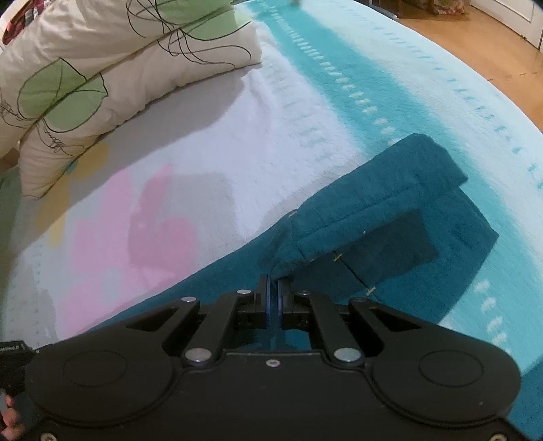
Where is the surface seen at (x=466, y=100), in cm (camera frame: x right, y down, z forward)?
(23.9, -15.9, 22.4)

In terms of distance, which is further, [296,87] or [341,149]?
[296,87]

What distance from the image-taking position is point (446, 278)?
142 mm

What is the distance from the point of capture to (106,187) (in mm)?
308

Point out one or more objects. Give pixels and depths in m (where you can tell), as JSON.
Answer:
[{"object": "teal pants", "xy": [390, 210]}, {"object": "leaf-print pillow", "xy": [119, 68], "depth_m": 0.257}, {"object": "white blanket", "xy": [238, 153], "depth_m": 0.264}]

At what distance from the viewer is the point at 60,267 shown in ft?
0.908

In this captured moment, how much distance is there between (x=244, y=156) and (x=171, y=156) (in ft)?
0.336

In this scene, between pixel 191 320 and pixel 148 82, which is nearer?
pixel 191 320

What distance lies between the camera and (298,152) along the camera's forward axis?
246mm

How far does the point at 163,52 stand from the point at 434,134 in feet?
1.145

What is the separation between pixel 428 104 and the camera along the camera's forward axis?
0.235 m

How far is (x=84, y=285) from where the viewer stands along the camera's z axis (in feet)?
0.822

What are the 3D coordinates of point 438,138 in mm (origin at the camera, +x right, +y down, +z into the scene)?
(168, -91, 213)

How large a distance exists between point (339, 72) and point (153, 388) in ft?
1.174

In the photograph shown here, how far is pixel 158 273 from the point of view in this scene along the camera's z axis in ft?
0.755

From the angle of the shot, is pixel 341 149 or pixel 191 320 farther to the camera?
pixel 341 149

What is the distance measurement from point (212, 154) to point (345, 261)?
0.626 feet

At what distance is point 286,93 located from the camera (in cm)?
28.7
